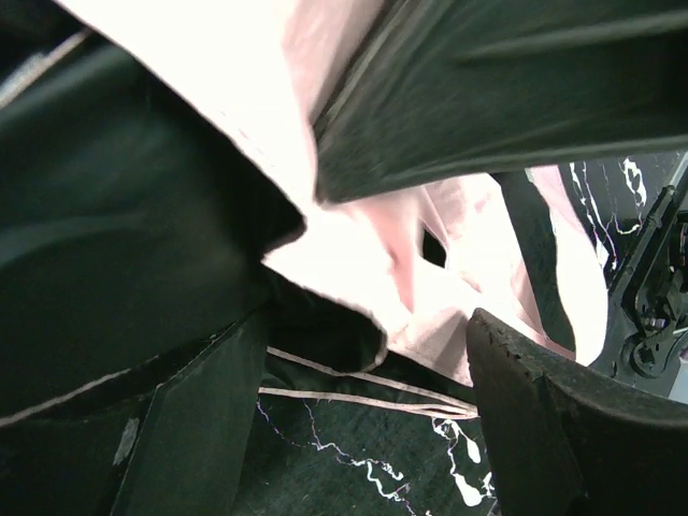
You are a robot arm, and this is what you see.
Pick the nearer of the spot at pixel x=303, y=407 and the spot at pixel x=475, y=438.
The spot at pixel x=303, y=407

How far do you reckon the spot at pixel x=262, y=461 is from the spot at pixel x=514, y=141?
0.126 m

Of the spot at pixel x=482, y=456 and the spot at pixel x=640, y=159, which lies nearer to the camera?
The spot at pixel x=482, y=456

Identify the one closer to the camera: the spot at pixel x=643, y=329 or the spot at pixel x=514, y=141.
The spot at pixel x=514, y=141

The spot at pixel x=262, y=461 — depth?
0.155 m

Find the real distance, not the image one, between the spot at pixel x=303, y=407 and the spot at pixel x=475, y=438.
0.100 m

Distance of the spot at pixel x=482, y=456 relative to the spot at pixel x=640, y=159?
0.256 m

